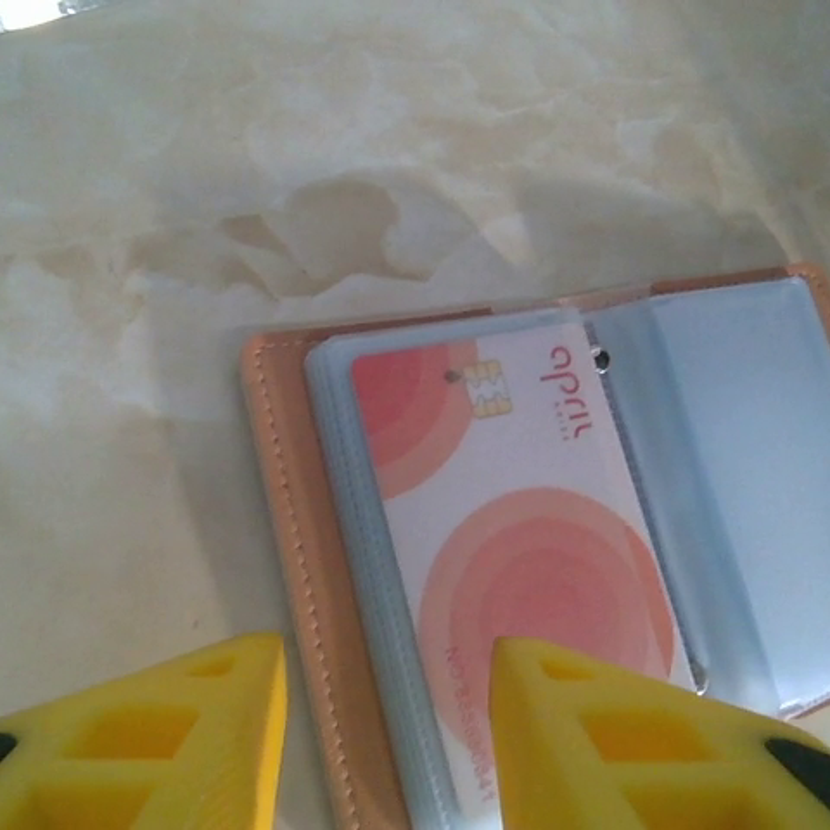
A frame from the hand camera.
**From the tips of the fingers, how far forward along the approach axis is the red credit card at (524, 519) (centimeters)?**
~4.3 centimeters.

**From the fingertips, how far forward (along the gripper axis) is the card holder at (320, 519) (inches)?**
~1.4 inches.

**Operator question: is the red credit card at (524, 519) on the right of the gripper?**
Yes.

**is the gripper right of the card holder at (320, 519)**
Yes.

